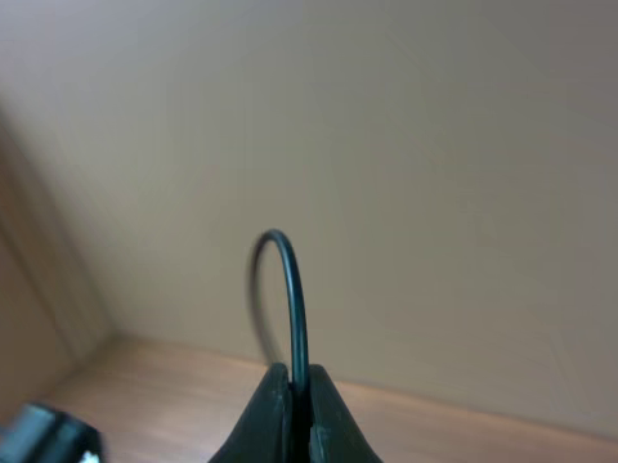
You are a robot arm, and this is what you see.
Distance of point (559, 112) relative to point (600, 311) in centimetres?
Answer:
23.0cm
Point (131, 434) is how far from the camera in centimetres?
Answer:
73.6cm
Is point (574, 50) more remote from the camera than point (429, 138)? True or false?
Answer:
false
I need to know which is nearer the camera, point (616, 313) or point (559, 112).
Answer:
point (559, 112)
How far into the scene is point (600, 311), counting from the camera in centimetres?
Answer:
46.6cm
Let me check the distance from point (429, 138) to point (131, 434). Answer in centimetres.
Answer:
70.3cm
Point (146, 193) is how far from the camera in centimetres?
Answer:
71.5cm
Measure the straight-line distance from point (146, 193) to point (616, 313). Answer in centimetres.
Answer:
68.5cm
